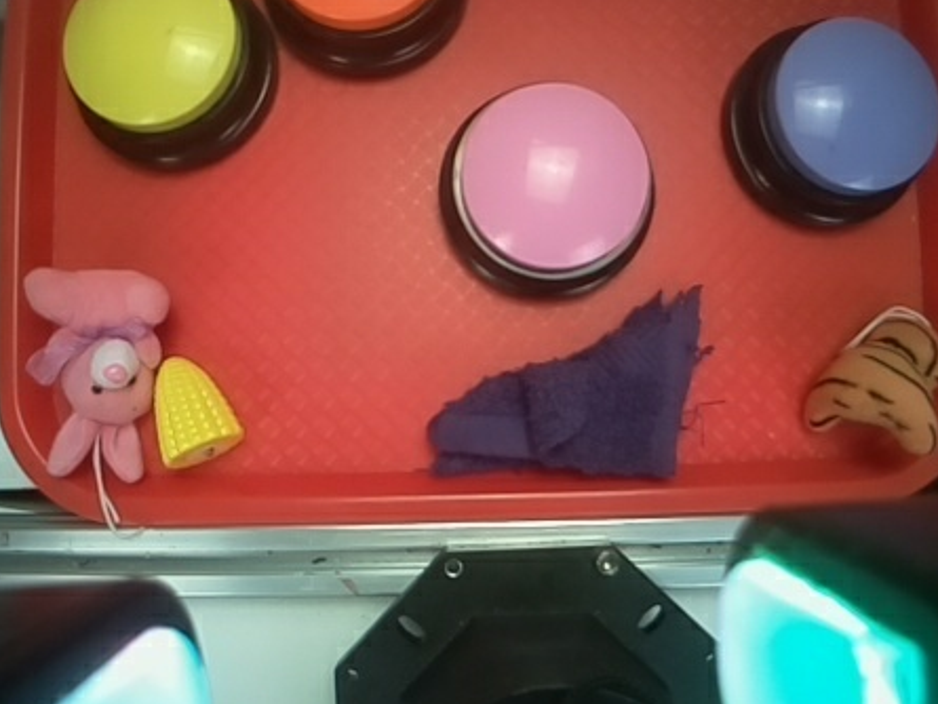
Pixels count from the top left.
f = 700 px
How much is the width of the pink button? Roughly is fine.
8cm
